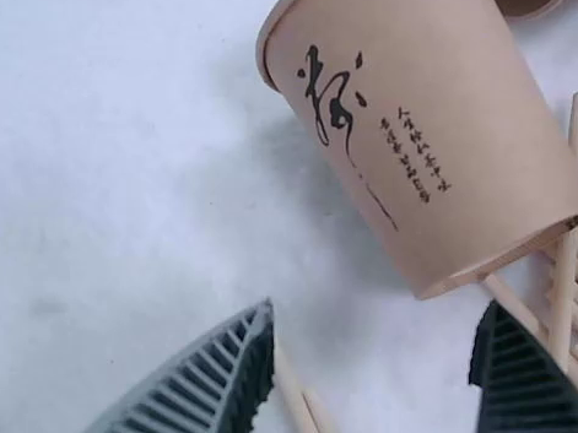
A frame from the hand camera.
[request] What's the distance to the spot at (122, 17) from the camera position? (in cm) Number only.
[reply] 21.4
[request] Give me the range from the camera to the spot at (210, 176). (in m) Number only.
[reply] 0.182
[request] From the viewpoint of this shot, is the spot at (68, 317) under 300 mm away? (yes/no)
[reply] yes
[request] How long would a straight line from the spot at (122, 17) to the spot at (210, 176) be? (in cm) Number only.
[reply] 8.0
